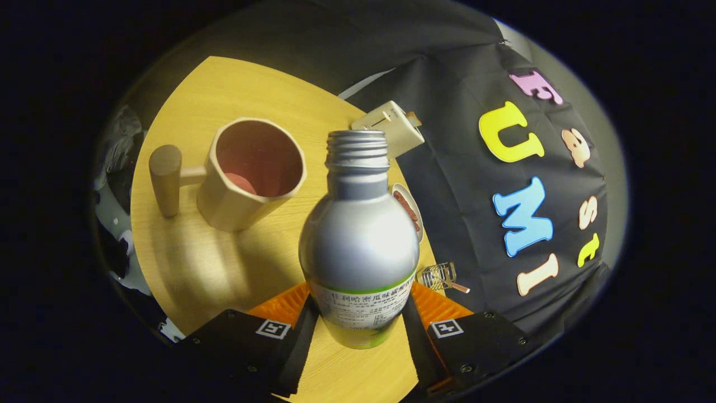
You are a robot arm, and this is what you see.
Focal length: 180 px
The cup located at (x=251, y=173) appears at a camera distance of 22.0 centimetres.
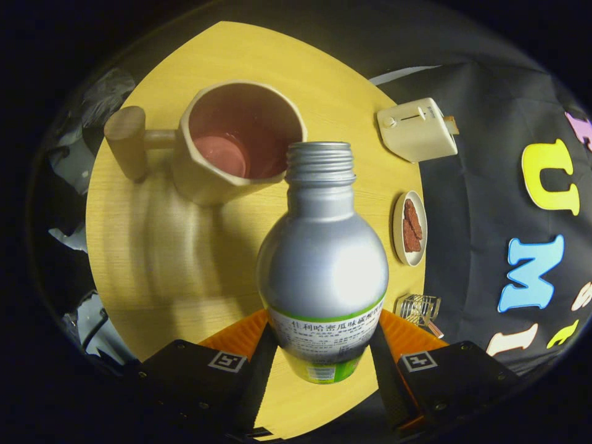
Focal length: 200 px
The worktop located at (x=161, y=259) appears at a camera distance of 19.2 centimetres.
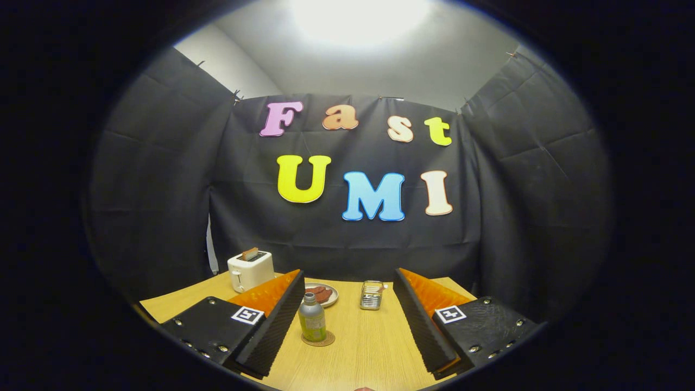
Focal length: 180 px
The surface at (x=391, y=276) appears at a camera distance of 83.8 centimetres.
